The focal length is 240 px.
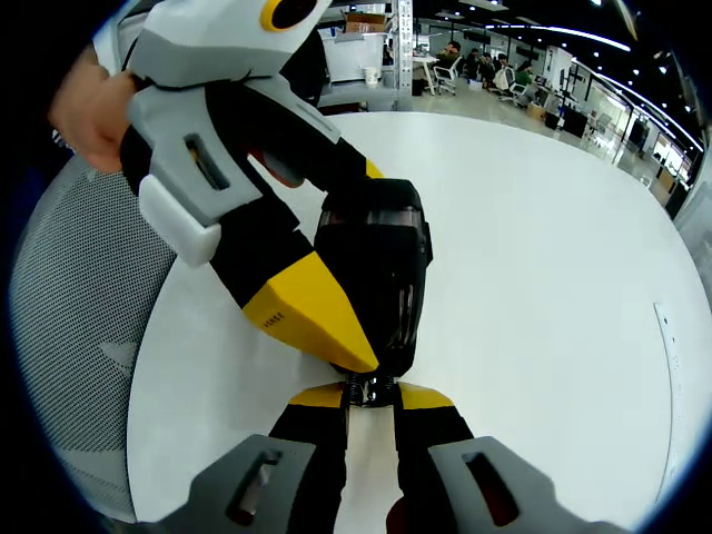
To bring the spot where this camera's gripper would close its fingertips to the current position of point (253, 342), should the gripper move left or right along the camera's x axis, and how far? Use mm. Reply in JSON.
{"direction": "left", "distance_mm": 80}

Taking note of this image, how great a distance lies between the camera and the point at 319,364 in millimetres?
134

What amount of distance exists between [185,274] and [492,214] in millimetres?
307

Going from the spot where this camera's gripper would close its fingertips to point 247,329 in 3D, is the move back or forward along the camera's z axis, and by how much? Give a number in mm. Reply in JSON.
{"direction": "forward", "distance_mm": 24}

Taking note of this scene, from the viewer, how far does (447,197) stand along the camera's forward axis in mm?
216

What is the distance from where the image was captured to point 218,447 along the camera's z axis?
9.9cm

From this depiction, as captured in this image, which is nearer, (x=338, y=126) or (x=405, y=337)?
(x=405, y=337)

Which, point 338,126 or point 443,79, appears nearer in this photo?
point 338,126

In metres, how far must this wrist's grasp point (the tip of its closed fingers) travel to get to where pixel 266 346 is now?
0.07

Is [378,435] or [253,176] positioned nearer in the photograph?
[253,176]

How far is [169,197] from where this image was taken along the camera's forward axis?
4.3 centimetres

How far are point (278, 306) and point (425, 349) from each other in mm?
103

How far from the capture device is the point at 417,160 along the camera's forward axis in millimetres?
261

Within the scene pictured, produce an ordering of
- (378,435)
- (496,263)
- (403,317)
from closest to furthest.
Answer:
(403,317) < (378,435) < (496,263)

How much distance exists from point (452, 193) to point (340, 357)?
0.676 feet

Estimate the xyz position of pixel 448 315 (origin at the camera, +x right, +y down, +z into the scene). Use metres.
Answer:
(0.055, 0.028, 0.146)

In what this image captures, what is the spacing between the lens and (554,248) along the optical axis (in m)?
0.17

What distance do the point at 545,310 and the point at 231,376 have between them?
230 millimetres

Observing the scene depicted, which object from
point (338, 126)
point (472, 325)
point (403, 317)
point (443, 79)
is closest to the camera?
point (403, 317)

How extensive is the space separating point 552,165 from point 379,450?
17.43 inches

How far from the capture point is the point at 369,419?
0.11m

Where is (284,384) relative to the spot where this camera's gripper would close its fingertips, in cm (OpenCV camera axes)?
(-5.3, 0.6, 0.2)

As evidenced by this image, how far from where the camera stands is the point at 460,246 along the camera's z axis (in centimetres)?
17.9

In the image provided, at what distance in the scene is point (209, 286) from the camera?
17.5 centimetres

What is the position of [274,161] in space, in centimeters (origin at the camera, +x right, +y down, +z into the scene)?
(-5.3, -6.5, 12.1)

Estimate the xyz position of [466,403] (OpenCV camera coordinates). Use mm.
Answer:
(59, 76, 113)

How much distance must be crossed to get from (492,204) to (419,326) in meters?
0.15
